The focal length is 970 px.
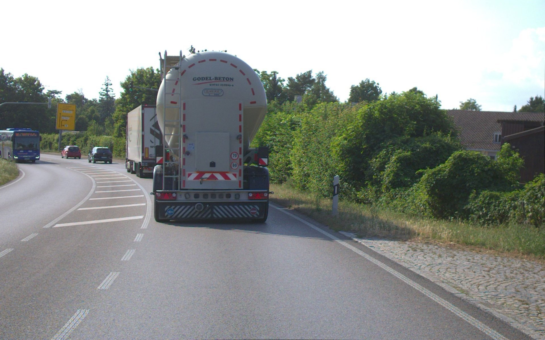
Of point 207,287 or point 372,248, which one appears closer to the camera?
point 207,287

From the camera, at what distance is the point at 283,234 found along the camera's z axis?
61.5 ft

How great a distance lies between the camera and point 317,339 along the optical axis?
8.06 m

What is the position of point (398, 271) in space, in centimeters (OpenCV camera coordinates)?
(171, 140, 1305)

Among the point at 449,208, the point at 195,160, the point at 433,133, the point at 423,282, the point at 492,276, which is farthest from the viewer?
the point at 433,133

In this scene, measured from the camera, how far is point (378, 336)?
330 inches

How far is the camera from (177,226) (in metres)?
20.0

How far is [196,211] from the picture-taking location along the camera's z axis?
20652 millimetres

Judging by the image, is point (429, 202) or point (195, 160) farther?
point (429, 202)

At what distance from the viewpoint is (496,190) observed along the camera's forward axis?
22.6m

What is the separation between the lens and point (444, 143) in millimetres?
28432

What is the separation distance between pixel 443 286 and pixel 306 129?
31767 millimetres

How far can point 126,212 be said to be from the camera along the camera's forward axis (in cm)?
2457

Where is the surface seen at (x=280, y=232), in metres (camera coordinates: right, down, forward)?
(0.19, 1.29, 19.06)

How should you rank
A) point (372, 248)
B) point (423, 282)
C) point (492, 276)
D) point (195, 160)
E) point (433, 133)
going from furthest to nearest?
point (433, 133)
point (195, 160)
point (372, 248)
point (492, 276)
point (423, 282)

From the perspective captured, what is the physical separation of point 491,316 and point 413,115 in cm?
2057

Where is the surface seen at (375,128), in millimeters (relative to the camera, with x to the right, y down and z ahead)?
(3202, -1161, 29631)

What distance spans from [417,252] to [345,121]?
55.5ft

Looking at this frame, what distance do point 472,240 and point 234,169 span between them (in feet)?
18.7

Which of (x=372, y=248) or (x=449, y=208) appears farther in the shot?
(x=449, y=208)

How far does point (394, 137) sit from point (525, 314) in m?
19.7

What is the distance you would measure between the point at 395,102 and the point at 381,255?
15.1 m

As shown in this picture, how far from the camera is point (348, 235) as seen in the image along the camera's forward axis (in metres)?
18.8
